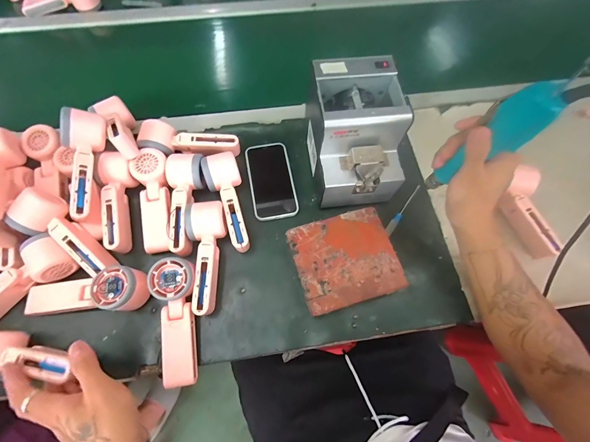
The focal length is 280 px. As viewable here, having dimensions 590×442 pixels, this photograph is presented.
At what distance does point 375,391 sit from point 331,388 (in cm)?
7.6

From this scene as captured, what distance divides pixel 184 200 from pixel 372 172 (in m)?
0.290

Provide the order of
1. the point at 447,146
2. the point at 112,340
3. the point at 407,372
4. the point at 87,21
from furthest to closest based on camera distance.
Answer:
1. the point at 87,21
2. the point at 407,372
3. the point at 112,340
4. the point at 447,146

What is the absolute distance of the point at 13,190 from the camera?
0.420m

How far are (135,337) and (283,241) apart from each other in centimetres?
25.6

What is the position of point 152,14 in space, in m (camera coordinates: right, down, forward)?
(-0.342, -0.497, 0.671)

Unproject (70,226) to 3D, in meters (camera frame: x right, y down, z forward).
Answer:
(-0.330, 0.008, 0.409)

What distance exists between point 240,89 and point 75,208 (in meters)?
1.496

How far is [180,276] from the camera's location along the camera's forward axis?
1.254ft

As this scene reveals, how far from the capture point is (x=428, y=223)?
47.4cm

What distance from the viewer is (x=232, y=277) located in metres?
0.434

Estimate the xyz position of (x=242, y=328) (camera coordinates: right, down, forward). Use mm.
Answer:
(-76, 158, 406)

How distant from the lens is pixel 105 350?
0.390 m

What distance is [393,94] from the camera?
40.5 centimetres

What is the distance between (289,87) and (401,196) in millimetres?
1111

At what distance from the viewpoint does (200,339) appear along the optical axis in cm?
40.1

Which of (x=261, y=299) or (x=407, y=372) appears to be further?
(x=407, y=372)

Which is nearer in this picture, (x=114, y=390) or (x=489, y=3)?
(x=114, y=390)

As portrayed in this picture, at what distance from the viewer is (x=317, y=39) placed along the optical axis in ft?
3.437

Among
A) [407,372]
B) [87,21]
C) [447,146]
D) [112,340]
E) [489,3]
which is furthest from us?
[489,3]

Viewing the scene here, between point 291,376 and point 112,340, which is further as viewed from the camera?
point 291,376

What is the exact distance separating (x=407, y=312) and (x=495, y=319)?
0.112m

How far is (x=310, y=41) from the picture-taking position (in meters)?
1.081
